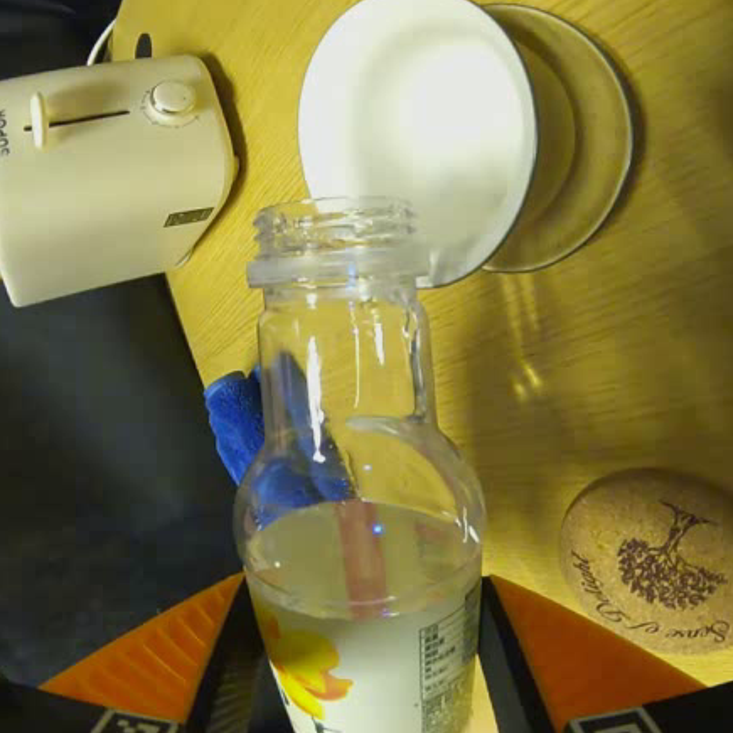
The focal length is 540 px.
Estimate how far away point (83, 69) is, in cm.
24.9
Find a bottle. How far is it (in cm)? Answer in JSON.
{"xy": [361, 501], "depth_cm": 9.8}
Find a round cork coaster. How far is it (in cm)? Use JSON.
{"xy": [646, 538], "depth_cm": 15.3}
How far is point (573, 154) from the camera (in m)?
0.130
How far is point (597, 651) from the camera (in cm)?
8.9
